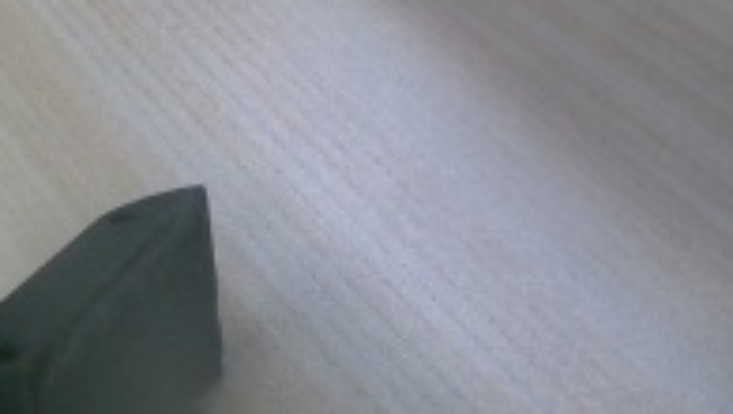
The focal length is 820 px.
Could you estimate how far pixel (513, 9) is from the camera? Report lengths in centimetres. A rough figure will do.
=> 13cm.
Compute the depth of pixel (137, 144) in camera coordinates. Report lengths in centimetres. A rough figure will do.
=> 12cm.
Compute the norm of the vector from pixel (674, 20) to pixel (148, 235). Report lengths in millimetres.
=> 86mm.
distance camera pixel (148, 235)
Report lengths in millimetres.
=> 79mm.
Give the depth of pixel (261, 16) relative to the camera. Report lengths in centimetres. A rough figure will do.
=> 13cm.
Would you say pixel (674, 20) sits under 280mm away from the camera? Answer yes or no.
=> Yes.
